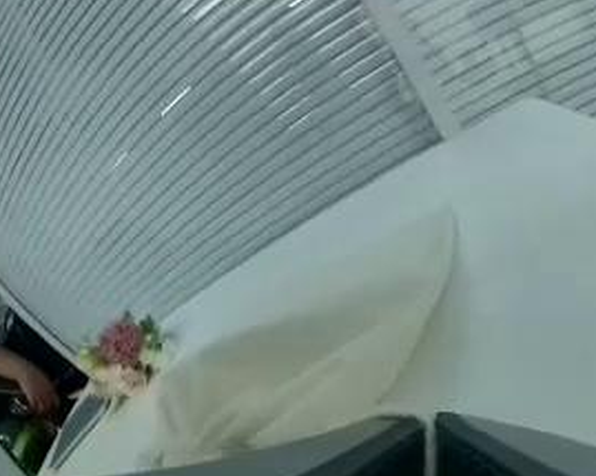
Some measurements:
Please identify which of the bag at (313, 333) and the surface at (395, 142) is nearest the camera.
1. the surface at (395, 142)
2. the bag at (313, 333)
2. the bag at (313, 333)
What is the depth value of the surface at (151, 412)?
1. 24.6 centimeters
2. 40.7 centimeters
2. 40.7 centimeters
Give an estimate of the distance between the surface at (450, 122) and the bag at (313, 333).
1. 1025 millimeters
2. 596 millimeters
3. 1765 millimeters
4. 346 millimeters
4. 346 millimeters
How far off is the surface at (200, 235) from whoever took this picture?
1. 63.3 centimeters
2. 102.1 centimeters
1. 63.3 centimeters
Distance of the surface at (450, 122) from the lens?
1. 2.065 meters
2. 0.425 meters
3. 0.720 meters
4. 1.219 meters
2. 0.425 meters
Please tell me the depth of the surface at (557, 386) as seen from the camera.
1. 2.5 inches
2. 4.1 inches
2. 4.1 inches
